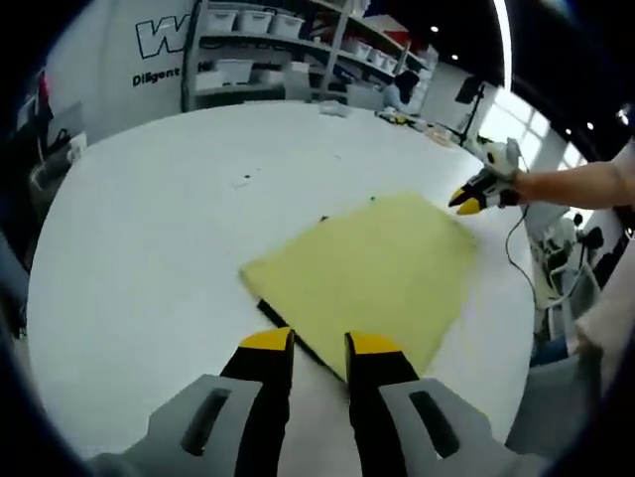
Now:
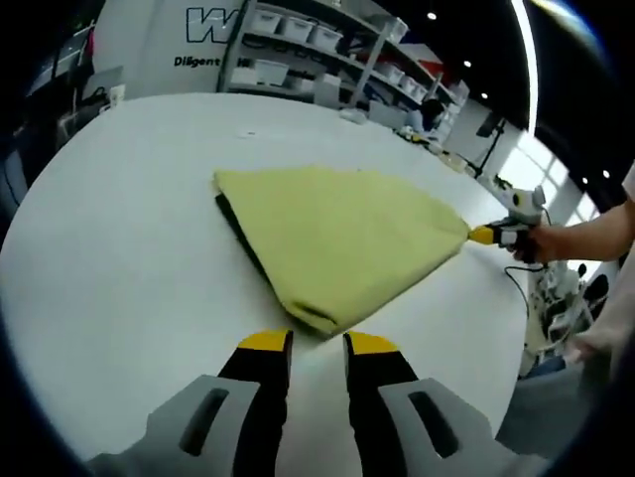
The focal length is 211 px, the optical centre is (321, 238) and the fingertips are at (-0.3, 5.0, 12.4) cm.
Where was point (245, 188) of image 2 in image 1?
[273, 274]
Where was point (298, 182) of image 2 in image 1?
[315, 248]
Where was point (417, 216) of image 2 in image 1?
[421, 227]
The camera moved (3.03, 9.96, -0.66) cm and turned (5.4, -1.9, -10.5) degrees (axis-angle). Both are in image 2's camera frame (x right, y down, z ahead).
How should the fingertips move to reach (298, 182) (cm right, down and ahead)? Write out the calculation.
Match in image 1: (315, 248)
Lens distortion: small
Corrected for the turn = (315, 248) rotated by (-5.4, 1.9, 10.5) degrees = (318, 267)
Shift in y = 267 − 182 = 85 px
Pixels from centre = 267 − 238 = 29 px
Depth = (focal length × move down − pixels from centre × move ahead) / shift = (211 × 9.96 − 29 × (-0.66)) / 85 = (2101.56 − (-19.14)) / 85 = 2120.7 / 85 = 24.9 cm
Right of the camera ≈ -2.9 cm
Down from the camera ≈ -6.8 cm
Offset = (right, down, depth) − fingertips = (-2.9, -6.8, 24.9) − (-0.3, 5.0, 12.4) = (-2.6, -11.8, 12.5) cm
Would the fingertips close on that exact spot? no
